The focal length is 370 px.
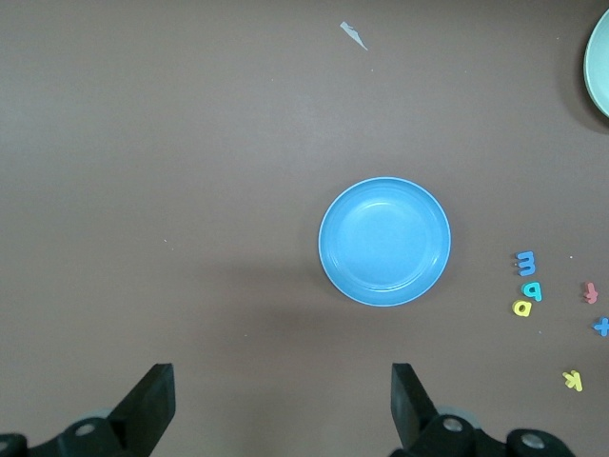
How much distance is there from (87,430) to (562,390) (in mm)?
715

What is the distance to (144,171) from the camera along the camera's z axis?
57.7 centimetres

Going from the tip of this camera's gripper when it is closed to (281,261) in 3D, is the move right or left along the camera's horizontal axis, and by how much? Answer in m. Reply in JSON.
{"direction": "left", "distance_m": 0.031}

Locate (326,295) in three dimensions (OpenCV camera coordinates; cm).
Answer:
(3.1, 10.0, 58.9)

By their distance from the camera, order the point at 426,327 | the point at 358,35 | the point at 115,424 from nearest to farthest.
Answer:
the point at 115,424 → the point at 358,35 → the point at 426,327

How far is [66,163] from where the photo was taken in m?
0.580

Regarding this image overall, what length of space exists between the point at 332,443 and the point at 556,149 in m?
0.588

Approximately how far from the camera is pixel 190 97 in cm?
56.0

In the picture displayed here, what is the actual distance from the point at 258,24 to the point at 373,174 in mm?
282

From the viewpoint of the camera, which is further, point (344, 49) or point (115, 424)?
point (344, 49)

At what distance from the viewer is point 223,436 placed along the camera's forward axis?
0.624 metres

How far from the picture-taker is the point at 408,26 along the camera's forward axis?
1.764 ft

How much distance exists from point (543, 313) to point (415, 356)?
0.702 ft

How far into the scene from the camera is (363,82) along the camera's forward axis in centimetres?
54.9

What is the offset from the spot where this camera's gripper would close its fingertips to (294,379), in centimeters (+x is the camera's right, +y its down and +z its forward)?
(-1.1, 17.9, 44.2)

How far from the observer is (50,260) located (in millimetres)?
600

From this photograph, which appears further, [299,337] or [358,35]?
[299,337]

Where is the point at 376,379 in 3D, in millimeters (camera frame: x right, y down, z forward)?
(113, 240, 601)

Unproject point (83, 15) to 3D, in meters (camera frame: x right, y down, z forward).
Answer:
(-0.338, -0.327, 0.552)

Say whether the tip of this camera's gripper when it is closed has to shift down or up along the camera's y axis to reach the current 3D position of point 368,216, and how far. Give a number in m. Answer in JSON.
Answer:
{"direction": "up", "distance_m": 0.087}

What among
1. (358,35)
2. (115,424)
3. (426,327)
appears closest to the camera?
(115,424)

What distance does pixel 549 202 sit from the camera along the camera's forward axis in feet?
1.839

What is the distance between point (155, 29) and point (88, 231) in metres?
0.333

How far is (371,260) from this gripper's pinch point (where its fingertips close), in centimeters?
42.0

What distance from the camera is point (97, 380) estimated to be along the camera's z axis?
0.620 metres

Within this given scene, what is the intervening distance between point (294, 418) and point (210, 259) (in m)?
0.300
